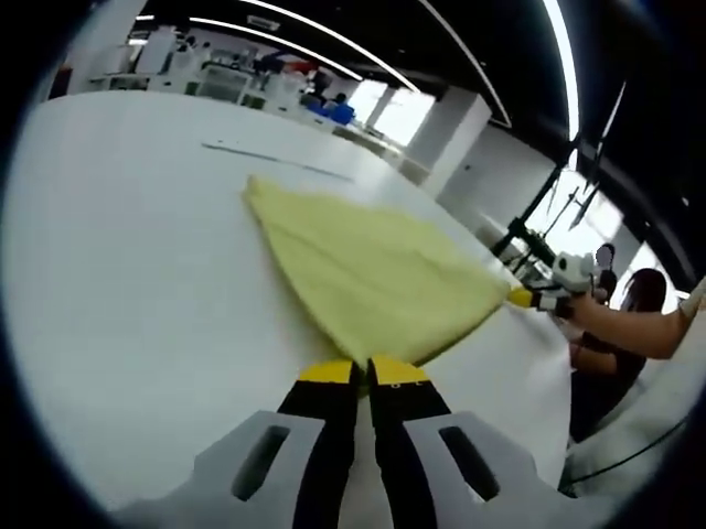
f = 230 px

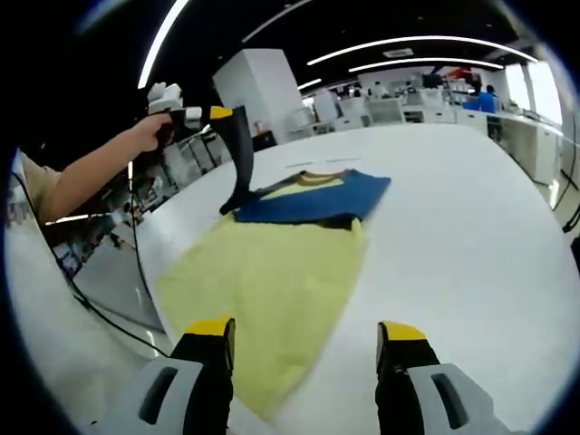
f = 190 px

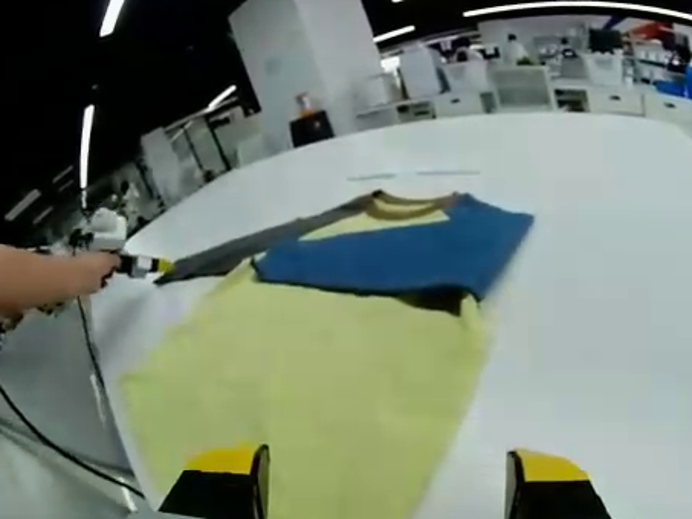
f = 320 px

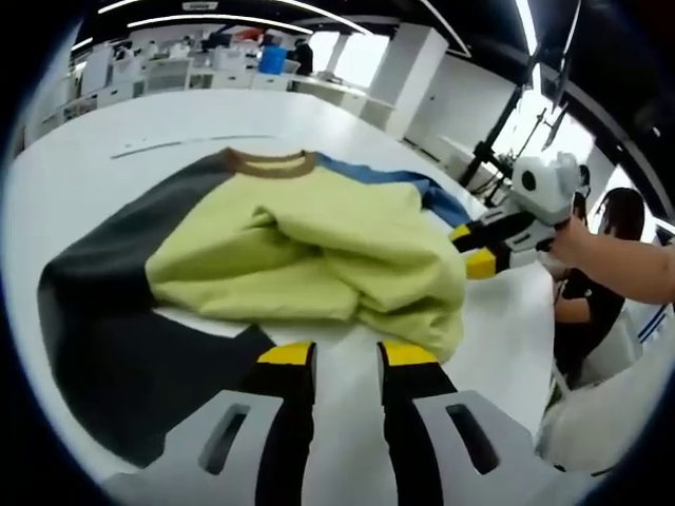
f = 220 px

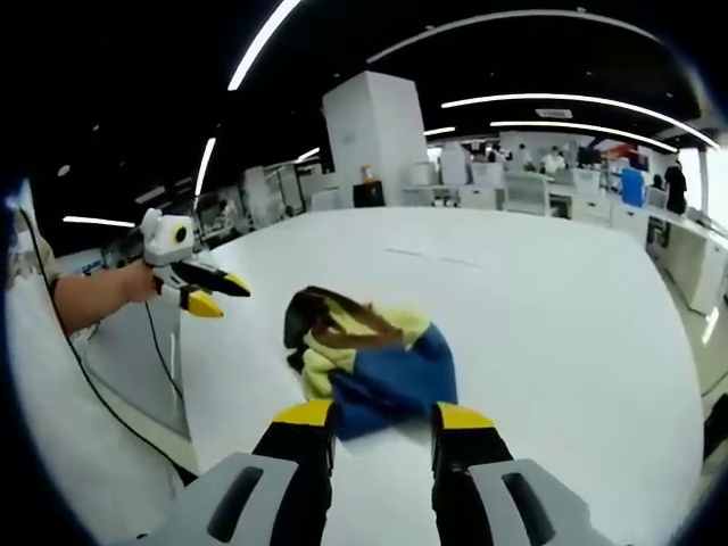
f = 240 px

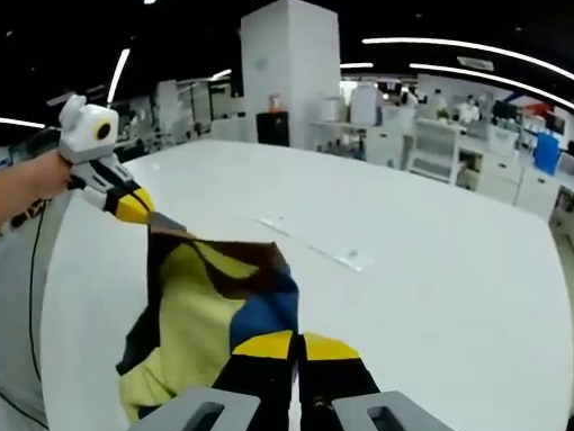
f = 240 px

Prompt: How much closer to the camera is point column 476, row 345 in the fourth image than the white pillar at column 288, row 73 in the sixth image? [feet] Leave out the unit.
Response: 7.9

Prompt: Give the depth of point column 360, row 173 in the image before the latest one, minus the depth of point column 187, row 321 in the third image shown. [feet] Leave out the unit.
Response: 9.0

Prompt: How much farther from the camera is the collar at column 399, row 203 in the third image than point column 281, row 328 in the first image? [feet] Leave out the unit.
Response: 1.0

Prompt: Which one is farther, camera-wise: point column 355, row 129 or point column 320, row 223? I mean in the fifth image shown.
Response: point column 355, row 129

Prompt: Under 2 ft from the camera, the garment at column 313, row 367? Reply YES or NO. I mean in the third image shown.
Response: YES.

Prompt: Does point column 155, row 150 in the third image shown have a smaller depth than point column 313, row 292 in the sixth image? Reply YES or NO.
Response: NO.

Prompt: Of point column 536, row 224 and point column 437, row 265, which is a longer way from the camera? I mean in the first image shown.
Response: point column 536, row 224

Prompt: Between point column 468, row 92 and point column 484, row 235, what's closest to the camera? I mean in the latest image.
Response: point column 484, row 235

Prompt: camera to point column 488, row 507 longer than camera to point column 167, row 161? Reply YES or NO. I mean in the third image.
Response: NO.

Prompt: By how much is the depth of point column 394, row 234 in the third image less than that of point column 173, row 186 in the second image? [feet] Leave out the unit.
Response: 13.4

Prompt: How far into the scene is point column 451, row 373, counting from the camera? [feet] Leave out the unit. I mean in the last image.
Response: 0.6

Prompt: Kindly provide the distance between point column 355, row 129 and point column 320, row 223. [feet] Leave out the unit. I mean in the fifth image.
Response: 8.0

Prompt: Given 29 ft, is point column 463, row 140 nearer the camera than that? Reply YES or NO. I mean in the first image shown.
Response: YES.

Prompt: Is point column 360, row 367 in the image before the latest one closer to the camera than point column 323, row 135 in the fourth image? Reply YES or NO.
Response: YES.

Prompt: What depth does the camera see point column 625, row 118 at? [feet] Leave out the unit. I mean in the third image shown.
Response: 1.9

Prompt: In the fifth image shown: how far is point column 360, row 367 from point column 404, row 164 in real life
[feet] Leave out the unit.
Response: 10.8

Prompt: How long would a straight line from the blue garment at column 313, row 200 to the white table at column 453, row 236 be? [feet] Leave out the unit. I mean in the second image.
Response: 0.8

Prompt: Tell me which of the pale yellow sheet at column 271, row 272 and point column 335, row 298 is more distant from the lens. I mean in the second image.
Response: pale yellow sheet at column 271, row 272

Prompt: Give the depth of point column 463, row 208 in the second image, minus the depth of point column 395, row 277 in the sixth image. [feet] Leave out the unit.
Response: -0.6

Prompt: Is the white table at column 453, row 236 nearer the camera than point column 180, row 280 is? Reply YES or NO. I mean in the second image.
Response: YES.

